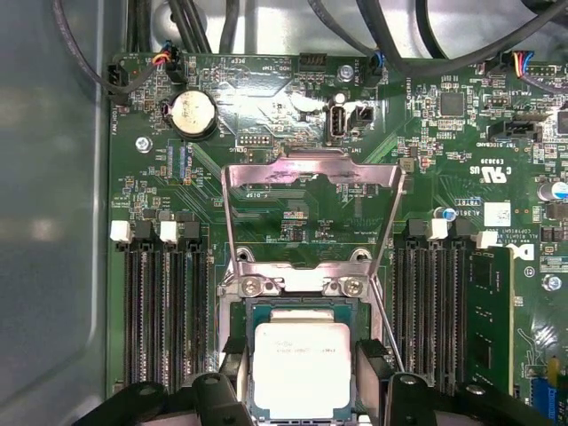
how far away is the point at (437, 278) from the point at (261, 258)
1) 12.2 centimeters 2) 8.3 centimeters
2
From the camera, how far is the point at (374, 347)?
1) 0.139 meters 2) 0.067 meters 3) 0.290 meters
1
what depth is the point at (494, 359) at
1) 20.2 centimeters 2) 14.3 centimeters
2
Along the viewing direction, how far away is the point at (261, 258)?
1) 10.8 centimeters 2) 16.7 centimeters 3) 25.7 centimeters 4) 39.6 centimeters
2
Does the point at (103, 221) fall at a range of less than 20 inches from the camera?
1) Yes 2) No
1
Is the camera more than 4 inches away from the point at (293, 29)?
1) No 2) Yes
2
